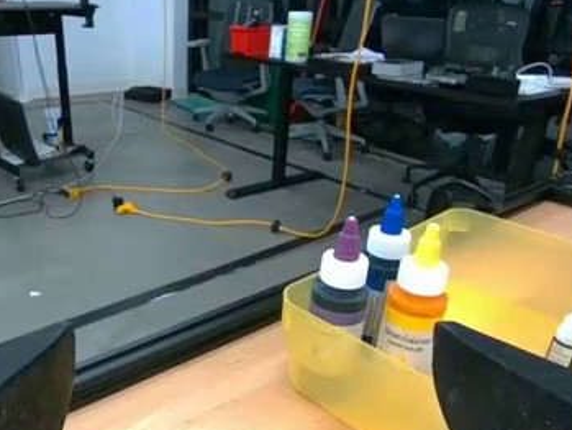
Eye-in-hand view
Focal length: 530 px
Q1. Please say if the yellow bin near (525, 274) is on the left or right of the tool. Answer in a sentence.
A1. Pretty sure it's right.

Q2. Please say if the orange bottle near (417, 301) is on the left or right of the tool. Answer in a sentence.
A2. Pretty sure it's right.

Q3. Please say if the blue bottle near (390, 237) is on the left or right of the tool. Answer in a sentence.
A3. Pretty sure it's right.

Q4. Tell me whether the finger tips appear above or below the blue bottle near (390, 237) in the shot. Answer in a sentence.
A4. In the shot, the finger tips are below the blue bottle near (390, 237).

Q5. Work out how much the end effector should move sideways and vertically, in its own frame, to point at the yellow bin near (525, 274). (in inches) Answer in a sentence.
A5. The alignment correction needed for the yellow bin near (525, 274) in the end effector's frame is 10.3 inches right and 4.5 inches down.

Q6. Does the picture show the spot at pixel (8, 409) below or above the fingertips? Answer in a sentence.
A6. In the picture, the spot at pixel (8, 409) is below the fingertips.

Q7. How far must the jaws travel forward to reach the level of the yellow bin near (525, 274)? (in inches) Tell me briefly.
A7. 12.8 inches more.

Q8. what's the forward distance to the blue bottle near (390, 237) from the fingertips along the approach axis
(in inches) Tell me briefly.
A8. 9.1 inches forward.

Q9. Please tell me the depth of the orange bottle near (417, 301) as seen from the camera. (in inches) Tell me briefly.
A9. 11.9 inches from the camera.

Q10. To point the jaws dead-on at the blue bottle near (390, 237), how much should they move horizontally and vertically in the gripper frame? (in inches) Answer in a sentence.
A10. Move the gripper 4.2 inches right and 2.0 inches down.

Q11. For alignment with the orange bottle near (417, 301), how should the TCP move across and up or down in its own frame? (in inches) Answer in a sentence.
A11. Shift 4.3 inches right and 2.8 inches down.

